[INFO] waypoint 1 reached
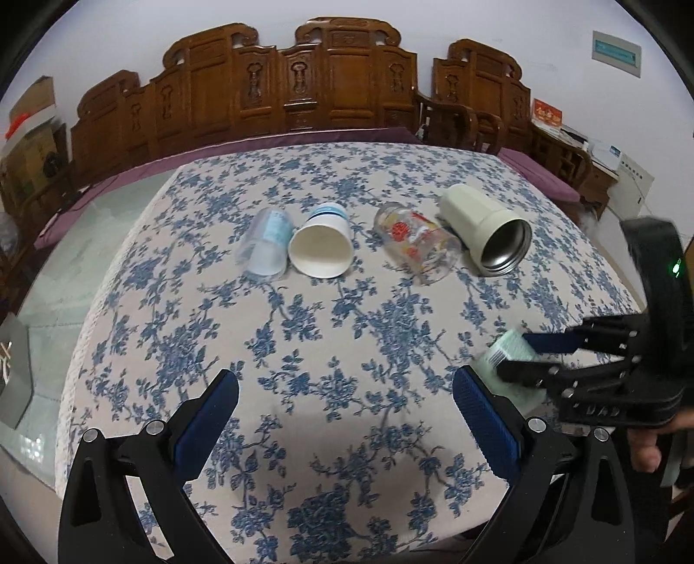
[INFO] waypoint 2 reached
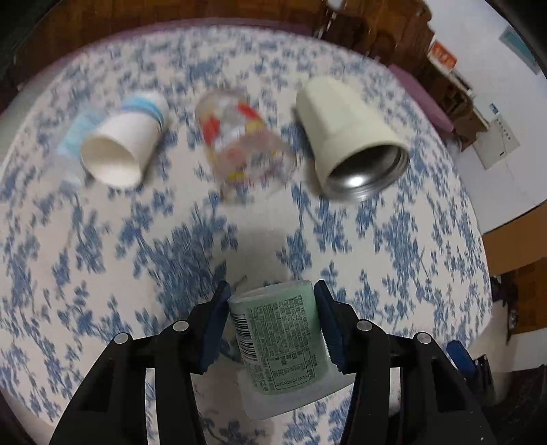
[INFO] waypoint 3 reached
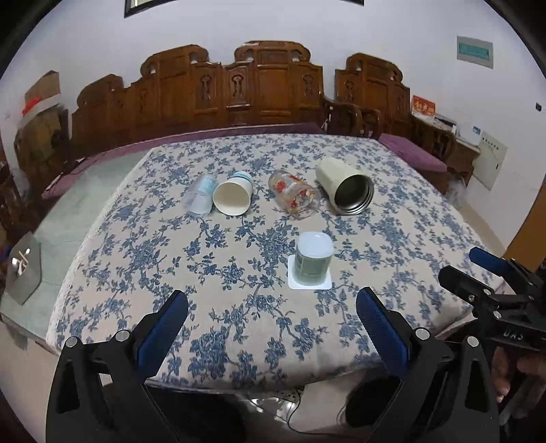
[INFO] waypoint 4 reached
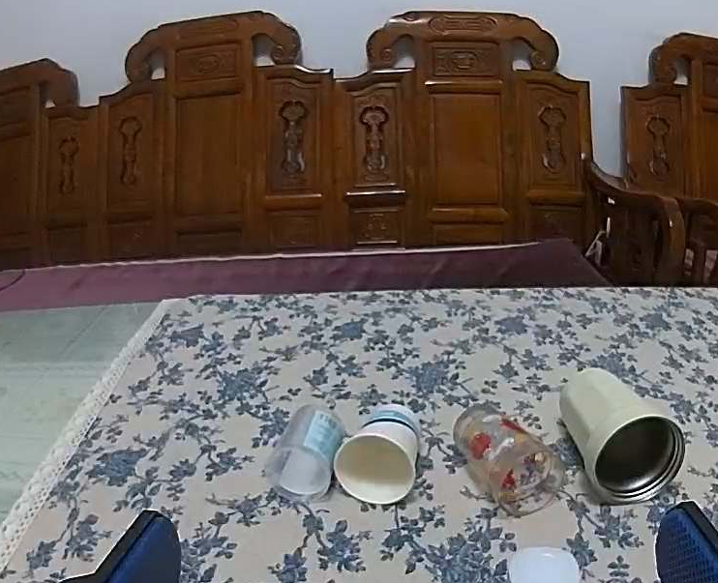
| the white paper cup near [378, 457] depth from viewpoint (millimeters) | 493 |
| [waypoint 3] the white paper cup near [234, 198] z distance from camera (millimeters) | 378 |
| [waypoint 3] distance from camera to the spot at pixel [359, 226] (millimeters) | 381 |
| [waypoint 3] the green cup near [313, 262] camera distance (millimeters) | 252 |
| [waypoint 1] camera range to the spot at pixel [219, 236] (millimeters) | 363 |
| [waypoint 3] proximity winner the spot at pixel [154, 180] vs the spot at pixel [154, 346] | spot at pixel [154, 346] |
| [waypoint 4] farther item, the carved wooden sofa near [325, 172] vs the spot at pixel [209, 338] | carved wooden sofa near [325, 172] |
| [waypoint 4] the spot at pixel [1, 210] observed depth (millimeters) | 1678 |
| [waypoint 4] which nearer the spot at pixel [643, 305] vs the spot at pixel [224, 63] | spot at pixel [643, 305] |
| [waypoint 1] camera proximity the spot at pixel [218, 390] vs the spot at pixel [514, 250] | spot at pixel [218, 390] |
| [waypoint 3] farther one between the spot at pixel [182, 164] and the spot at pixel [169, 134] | spot at pixel [169, 134] |
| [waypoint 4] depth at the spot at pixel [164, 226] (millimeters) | 1647 |
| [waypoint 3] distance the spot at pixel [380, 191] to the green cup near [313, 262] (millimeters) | 352 |
